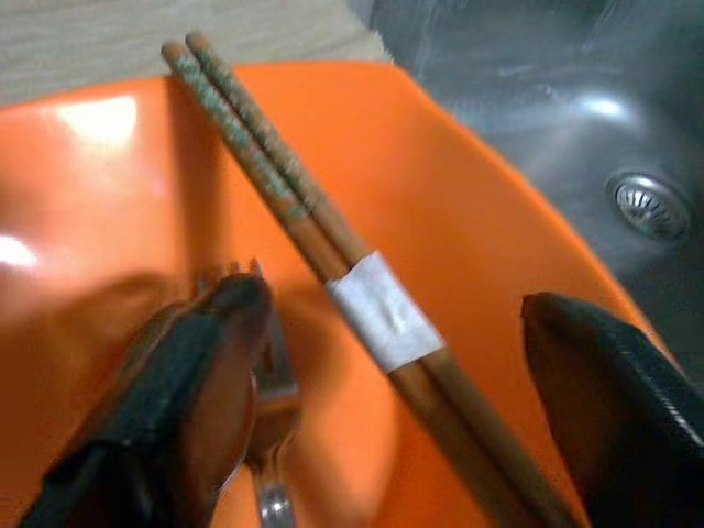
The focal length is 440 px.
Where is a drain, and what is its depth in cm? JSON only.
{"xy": [653, 209], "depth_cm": 48.7}
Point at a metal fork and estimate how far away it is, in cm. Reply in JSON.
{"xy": [277, 413], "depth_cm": 13.6}
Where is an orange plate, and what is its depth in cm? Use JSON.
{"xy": [125, 197], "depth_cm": 14.3}
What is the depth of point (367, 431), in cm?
14.5
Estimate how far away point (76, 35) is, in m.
0.23
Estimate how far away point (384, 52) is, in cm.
25.1
